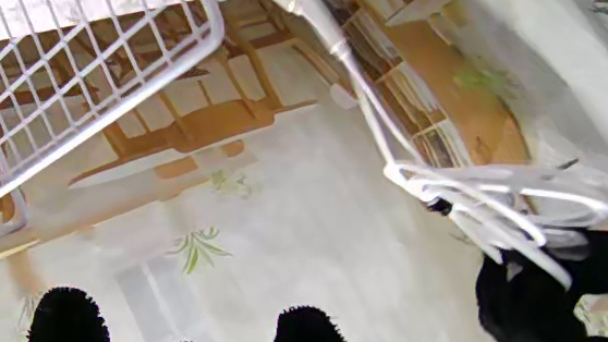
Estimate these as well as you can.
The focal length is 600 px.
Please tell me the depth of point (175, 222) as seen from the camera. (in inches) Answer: around 29.6 inches
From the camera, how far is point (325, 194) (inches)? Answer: around 35.1 inches
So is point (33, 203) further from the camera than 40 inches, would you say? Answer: nope
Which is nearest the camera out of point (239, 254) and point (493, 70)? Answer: point (239, 254)
